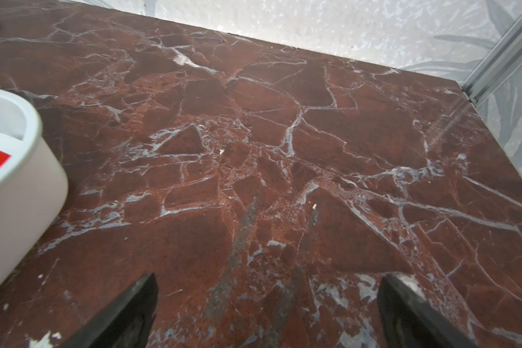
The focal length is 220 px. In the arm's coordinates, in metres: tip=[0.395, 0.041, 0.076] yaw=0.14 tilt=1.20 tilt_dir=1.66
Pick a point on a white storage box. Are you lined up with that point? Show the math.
White storage box: at (6, 214)
Where the gripper would land, going straight down: (252, 315)
Gap right in the image ≈ -0.142 m
Gap up in the image ≈ 0.032 m
Image right, in the arm's axes = (cos(yaw), sin(yaw)) = (cos(0.14), sin(0.14)) = (0.990, 0.140)
Image up, in the arm's axes = (-sin(yaw), cos(yaw)) = (-0.140, 0.990)
Move = gap right * image right + gap up * image up = -0.142 * (0.990, 0.140) + 0.032 * (-0.140, 0.990) = (-0.145, 0.012) m
Target = tip + move = (0.395, 0.041) + (-0.145, 0.012) = (0.250, 0.053) m
Length of the move = sqrt((-0.145)^2 + 0.012^2) = 0.145 m
Lined up (within 0.02 m)? 0.145 >= 0.02, so no
